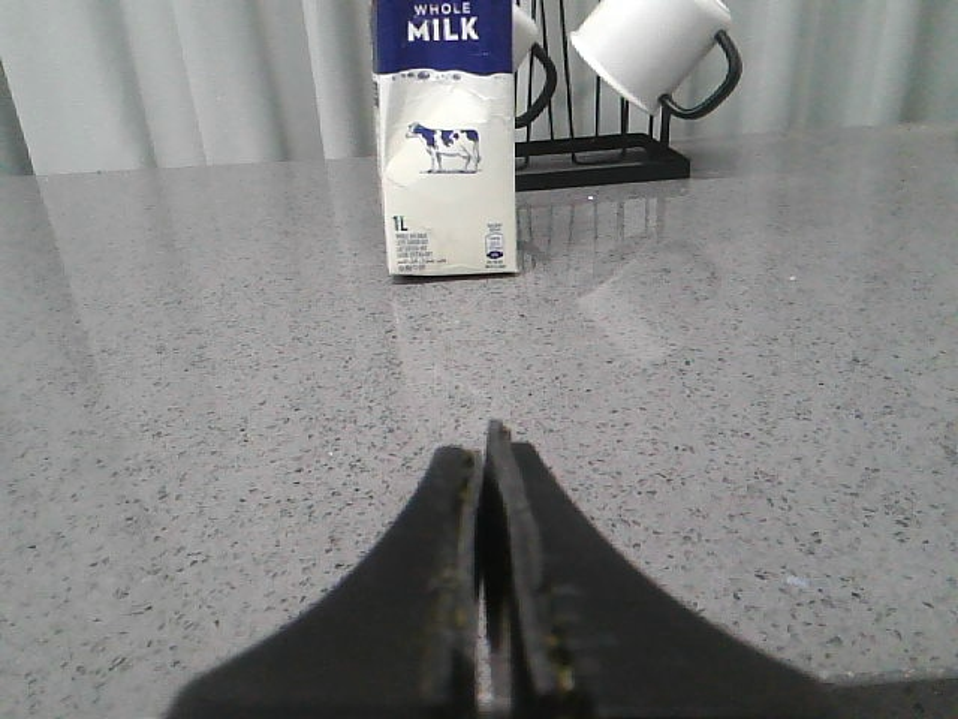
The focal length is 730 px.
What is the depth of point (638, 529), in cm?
22.5
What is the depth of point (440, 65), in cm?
37.4
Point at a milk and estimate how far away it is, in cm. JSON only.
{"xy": [443, 53], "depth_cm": 37.2}
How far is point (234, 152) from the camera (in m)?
0.760
